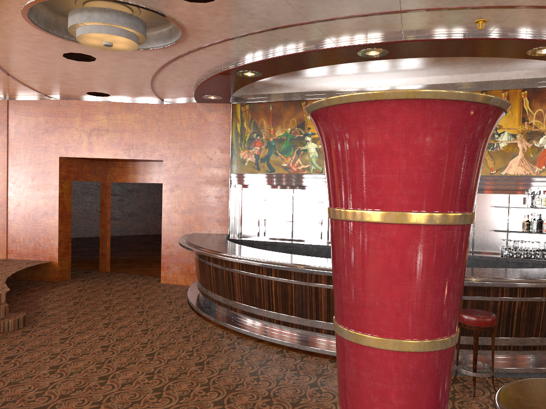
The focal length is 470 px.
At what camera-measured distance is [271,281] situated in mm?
5845

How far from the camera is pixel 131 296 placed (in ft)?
26.9

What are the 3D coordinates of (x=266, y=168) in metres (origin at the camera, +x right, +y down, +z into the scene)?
(-0.11, -0.80, 8.85)

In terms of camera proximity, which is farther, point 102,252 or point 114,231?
point 114,231

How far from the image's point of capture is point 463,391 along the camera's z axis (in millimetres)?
4533

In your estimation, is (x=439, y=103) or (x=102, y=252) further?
(x=102, y=252)

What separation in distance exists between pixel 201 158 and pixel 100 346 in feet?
14.6

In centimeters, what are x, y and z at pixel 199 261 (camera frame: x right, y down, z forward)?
(-116, 80, 745)

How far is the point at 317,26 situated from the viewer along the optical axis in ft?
16.2

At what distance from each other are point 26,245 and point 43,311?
289cm

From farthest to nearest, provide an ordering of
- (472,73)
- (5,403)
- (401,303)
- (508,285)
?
(472,73) > (508,285) > (5,403) > (401,303)

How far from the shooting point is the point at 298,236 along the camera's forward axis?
8.86m

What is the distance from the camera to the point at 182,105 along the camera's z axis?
361 inches

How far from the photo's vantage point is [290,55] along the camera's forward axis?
19.0ft

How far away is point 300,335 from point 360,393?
4978 mm

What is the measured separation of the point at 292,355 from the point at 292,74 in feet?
14.9

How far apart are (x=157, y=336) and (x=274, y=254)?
1827 millimetres

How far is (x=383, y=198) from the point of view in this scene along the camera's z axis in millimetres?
819

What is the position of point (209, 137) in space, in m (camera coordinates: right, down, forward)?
(-1.22, -1.42, 9.06)

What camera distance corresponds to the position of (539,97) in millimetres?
7125

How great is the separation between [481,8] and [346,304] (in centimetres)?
438

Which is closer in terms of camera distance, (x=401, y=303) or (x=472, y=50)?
(x=401, y=303)

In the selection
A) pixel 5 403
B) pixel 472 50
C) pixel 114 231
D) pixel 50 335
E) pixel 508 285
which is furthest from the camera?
pixel 114 231
